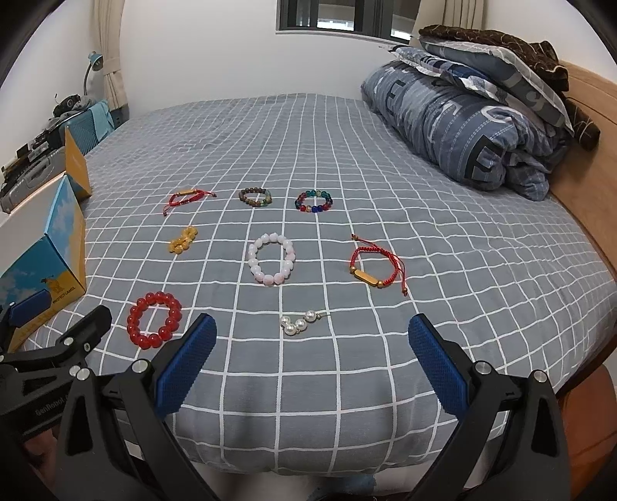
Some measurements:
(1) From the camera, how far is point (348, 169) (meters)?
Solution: About 0.510 meters.
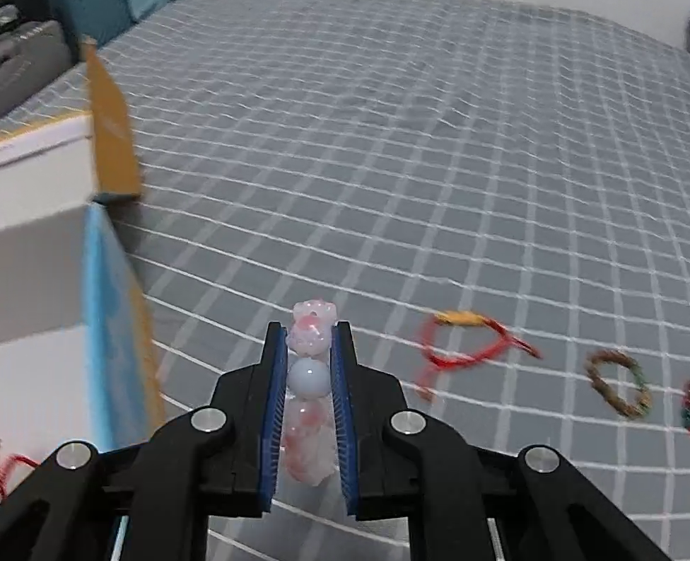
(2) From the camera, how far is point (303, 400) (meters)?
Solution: About 0.121 meters.
